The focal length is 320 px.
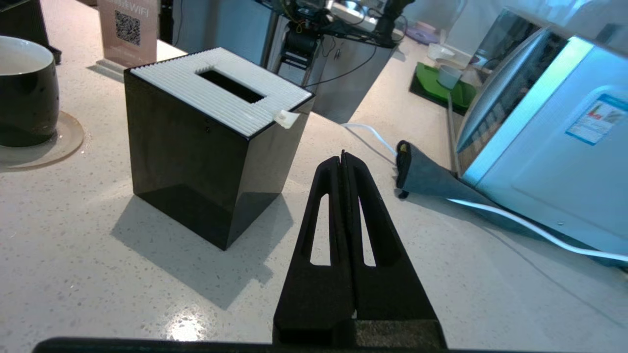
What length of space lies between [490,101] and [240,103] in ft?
1.55

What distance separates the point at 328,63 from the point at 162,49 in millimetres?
1044

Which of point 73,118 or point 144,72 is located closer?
point 144,72

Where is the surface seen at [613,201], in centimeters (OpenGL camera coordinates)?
(48.1, -4.2, -50.4)

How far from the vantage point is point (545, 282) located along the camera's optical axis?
45.0 cm

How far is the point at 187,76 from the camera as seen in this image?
0.29m

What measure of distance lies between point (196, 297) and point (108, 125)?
0.943ft

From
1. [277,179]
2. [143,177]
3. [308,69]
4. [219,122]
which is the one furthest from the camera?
[308,69]

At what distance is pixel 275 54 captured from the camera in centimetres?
162.6

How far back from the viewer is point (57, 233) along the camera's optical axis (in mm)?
289

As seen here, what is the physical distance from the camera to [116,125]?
1.411 feet

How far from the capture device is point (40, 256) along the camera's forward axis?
270 millimetres

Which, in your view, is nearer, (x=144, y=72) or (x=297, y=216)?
(x=144, y=72)

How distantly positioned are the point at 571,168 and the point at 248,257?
1.669ft

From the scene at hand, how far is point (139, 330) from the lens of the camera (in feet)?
0.82

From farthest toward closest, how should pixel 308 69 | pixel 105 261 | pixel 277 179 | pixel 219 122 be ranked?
pixel 308 69 → pixel 277 179 → pixel 105 261 → pixel 219 122

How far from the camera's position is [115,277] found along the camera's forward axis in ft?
0.90

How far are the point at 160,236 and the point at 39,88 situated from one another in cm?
19.9

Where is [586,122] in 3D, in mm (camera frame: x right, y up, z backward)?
(391, 78, -450)

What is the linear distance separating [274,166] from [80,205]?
20.1 centimetres

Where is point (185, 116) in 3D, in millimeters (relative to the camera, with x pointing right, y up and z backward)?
(-108, 49, -260)

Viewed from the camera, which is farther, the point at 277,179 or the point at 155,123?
the point at 277,179

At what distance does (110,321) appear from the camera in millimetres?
248
